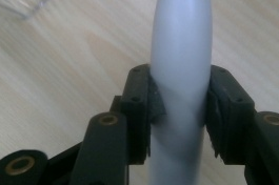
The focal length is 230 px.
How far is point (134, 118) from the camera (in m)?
0.073
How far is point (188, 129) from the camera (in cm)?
9.0
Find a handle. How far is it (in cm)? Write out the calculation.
Location: (181, 31)
Opposite edges: (151, 65), (210, 68)
Size in pixels = sqrt((210 - 151)^2 + (68 - 65)^2) = 59 px
True size: about 2.3 cm
Distance = focal length * true size / size in pixels = 230 * 2.3 / 59 = 9.0 cm
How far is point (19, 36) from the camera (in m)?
0.168
